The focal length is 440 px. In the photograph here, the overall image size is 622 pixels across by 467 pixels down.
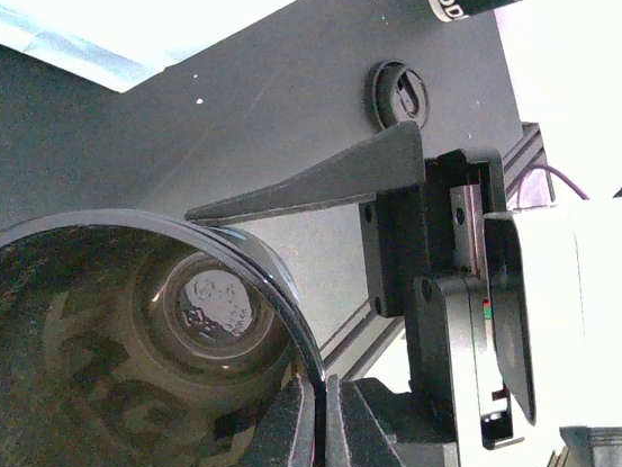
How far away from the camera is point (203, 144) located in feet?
1.040

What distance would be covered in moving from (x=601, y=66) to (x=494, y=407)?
2.190ft

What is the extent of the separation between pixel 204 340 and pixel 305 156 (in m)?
0.241

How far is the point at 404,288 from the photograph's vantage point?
18.1cm

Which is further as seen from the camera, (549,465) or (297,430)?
(549,465)

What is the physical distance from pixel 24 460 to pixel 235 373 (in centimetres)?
7.0

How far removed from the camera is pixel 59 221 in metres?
0.089

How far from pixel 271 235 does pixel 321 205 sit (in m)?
0.215

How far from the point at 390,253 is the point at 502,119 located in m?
0.534

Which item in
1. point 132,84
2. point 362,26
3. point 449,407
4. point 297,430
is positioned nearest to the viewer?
point 297,430

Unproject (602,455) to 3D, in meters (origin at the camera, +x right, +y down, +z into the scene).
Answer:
(0.055, 0.042, 0.080)

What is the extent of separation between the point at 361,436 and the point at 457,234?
0.332 feet

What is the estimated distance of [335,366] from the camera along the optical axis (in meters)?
0.395

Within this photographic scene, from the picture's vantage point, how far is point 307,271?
0.379 m

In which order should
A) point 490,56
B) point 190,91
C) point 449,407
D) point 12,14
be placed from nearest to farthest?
1. point 449,407
2. point 12,14
3. point 190,91
4. point 490,56

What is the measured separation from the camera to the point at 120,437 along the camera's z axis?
0.128 m

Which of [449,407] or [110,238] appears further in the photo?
[449,407]

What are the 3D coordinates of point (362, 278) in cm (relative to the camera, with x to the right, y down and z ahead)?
(5.0, 4.4, 42.6)

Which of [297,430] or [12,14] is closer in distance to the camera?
[297,430]

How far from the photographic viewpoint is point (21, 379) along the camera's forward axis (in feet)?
0.373

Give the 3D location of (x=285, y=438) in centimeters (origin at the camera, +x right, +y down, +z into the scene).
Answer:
(-0.4, 3.0, 6.4)

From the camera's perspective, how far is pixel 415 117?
1.502 feet

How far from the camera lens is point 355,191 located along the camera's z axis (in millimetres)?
137
